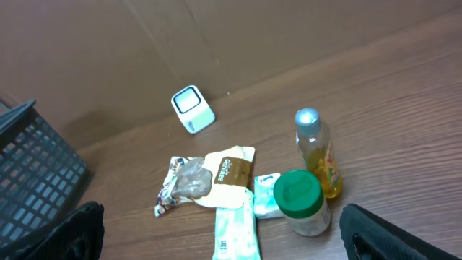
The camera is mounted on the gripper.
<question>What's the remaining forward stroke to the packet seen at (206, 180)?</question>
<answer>About 32.2 cm.</answer>
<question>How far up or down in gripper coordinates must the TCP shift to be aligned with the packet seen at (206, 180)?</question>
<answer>Down 22.4 cm.</answer>
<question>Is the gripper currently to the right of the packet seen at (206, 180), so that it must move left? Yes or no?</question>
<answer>Yes.</answer>
